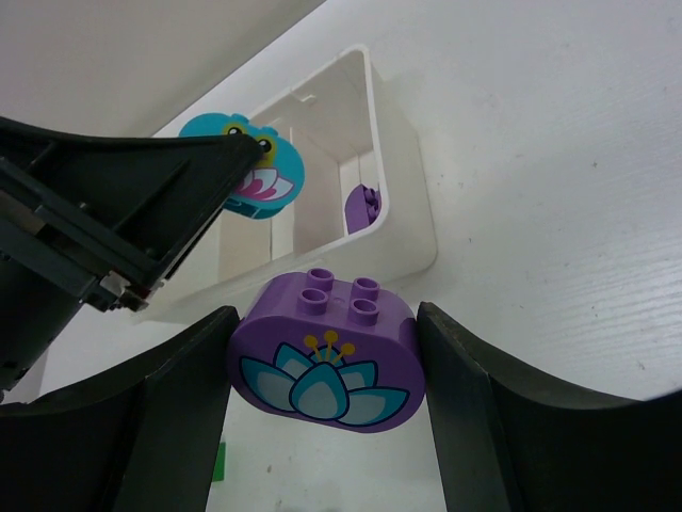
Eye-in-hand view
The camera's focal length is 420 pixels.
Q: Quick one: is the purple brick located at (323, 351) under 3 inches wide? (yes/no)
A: yes
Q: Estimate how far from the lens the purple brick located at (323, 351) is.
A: 4.7 inches
